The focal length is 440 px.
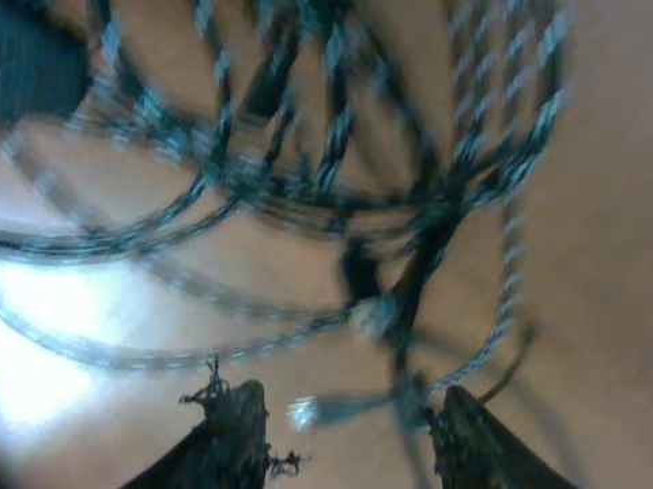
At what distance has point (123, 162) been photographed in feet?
1.212

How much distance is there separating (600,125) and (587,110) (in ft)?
0.050

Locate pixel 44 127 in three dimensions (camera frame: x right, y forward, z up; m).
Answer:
(-0.243, 0.396, 0.102)

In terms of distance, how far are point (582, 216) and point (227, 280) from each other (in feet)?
0.824

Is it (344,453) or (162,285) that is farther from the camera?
(162,285)

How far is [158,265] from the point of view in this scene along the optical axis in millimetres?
334

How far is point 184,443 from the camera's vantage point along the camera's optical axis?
67mm

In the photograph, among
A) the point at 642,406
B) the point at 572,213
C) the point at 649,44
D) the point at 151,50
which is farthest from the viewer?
the point at 151,50

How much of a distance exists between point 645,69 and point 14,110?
15.48 inches

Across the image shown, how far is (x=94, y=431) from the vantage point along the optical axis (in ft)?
0.992

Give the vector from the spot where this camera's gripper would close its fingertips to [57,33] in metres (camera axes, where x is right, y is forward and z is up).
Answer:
(-0.066, 0.007, 0.082)

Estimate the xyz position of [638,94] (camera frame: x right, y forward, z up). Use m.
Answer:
(0.234, 0.312, 0.113)

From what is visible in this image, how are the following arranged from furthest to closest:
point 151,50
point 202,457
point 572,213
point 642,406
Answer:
point 151,50, point 572,213, point 642,406, point 202,457

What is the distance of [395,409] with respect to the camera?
0.895ft

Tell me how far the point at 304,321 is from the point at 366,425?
0.256 feet

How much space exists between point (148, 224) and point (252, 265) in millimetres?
91

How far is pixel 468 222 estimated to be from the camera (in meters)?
0.303

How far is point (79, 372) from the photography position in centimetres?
31.8

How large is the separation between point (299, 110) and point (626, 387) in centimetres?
29.9

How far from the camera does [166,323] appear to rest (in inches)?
12.51

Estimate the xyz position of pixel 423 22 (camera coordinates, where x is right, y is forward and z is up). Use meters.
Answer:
(0.082, 0.365, 0.188)

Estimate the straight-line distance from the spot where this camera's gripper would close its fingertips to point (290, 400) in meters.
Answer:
0.204

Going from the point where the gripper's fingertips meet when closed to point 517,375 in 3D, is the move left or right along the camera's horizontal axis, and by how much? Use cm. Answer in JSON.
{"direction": "right", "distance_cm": 11.2}

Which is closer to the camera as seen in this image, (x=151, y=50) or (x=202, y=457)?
(x=202, y=457)

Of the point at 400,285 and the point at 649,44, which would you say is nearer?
the point at 400,285

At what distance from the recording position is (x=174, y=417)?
296 millimetres

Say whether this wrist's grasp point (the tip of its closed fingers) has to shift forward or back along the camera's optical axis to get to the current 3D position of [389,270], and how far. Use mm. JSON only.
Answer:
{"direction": "forward", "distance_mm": 207}
